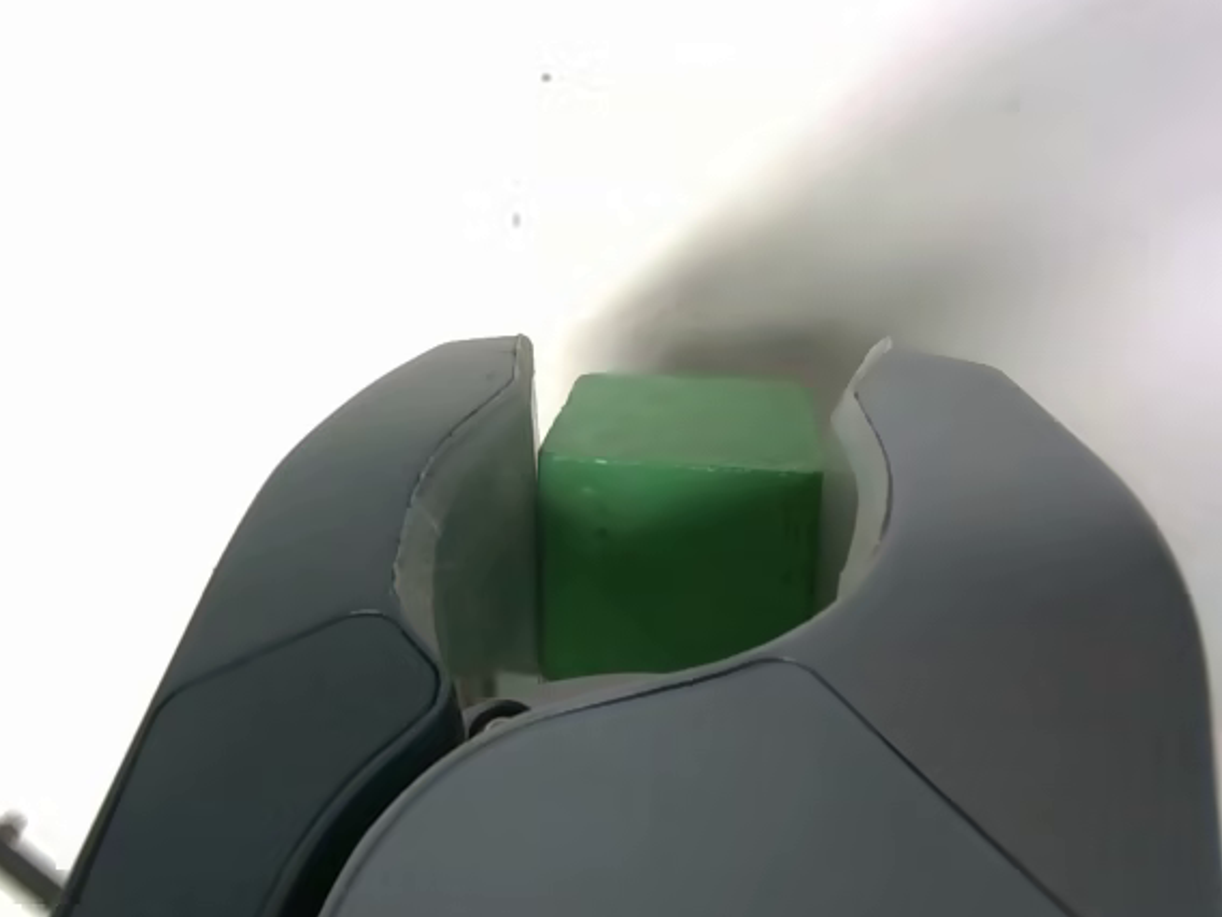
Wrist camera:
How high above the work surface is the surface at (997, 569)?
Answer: 15.9 centimetres
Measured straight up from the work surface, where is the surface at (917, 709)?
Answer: 17.2 centimetres
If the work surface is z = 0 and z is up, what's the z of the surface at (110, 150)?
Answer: 0.0 centimetres
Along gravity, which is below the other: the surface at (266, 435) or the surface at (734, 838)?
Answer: the surface at (266, 435)
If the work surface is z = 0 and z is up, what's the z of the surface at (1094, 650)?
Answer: 16.7 centimetres
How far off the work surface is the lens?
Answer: 22.4 centimetres
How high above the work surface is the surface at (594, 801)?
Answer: 17.9 centimetres
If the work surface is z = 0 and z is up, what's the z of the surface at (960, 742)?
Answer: 17.5 centimetres
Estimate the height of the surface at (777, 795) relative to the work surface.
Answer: 17.9 centimetres
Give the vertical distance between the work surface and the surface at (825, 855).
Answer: 18.2 centimetres
